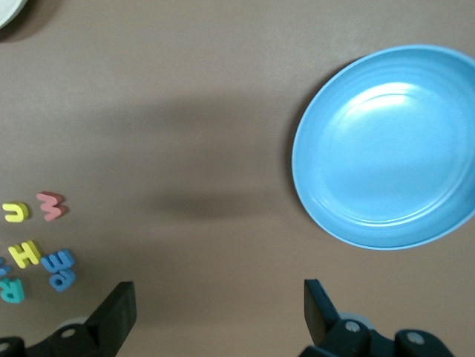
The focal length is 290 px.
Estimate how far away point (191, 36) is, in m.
0.277
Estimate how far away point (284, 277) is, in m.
0.349
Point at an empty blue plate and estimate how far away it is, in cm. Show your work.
Location: (389, 145)
Edge pixels: (383, 50), (383, 249)
Span in the image = 249 − 50 = 199 px
True span ≈ 19.4 cm
Distance = focal length × true span ÷ span in the image = 290 × 19.4 ÷ 199 = 28.3 cm
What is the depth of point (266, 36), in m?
0.272
